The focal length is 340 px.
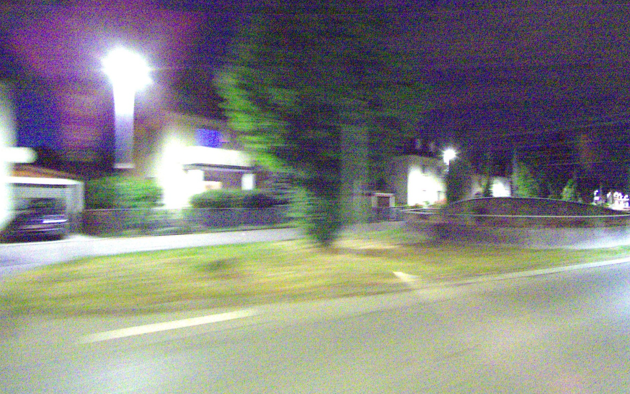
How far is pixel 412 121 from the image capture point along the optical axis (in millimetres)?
8262

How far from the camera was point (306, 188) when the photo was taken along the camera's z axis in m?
9.38

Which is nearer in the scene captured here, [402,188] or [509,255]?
[509,255]

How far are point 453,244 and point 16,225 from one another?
45.7 ft

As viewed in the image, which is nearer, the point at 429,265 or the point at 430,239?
the point at 429,265

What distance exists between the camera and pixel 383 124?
8.19 metres

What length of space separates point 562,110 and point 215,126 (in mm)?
18454

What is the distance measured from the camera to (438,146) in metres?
44.2

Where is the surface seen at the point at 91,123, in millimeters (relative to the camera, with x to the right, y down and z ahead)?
(-4720, -1494, 7263)

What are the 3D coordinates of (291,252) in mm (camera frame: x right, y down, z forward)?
(-546, 1238, 7953)

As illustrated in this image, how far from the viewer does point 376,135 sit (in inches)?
329

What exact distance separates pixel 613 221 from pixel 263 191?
14821 millimetres

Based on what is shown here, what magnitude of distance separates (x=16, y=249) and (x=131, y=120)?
14.1 meters

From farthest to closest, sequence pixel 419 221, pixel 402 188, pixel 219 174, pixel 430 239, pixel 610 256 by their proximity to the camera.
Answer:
pixel 402 188
pixel 219 174
pixel 419 221
pixel 430 239
pixel 610 256

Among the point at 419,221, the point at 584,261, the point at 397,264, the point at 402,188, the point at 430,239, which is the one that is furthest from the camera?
the point at 402,188

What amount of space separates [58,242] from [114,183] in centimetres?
476

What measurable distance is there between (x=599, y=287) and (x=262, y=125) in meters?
7.90

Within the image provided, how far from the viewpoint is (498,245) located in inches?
368

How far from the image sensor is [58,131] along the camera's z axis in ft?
23.3

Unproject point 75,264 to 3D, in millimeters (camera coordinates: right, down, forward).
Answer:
(-4484, 1204, 6383)

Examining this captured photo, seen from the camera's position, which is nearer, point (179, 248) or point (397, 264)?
point (397, 264)

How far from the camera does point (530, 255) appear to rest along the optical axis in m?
7.74

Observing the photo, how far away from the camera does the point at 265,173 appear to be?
74.6ft
